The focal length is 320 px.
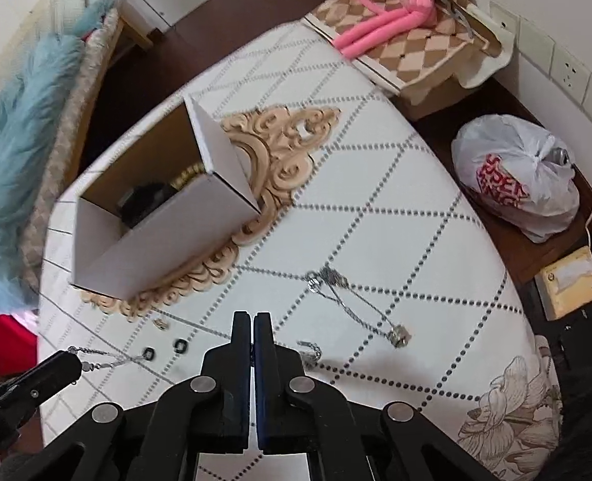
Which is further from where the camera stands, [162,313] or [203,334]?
[162,313]

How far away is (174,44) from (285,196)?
1.985 meters

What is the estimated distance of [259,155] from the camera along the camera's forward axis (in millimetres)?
297

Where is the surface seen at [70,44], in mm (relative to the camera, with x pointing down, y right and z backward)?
(-889, -958, -929)

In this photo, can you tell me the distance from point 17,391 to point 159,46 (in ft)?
7.603

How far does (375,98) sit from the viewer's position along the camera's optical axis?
266 millimetres

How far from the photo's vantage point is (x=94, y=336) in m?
0.304

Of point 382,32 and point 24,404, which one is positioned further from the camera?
point 382,32

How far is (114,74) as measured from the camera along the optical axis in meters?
1.923

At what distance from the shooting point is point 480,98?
637 millimetres

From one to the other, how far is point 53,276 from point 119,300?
0.217m

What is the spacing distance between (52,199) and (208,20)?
1.625 meters

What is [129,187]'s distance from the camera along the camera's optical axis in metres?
0.321

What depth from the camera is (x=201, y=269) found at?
0.274m

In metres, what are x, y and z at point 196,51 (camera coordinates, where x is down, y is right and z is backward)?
(-1.039, -0.508, -1.438)

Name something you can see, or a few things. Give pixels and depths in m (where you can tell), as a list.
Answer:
- thin pendant necklace [356, 307]
- blue blanket [7, 169]: 0.512 m
- tissue box [571, 282]
- pink plush toy [397, 5]: 0.615 m
- white plastic bag [515, 184]: 0.428 m

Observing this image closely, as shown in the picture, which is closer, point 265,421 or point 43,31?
point 265,421

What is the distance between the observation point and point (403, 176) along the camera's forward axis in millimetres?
228
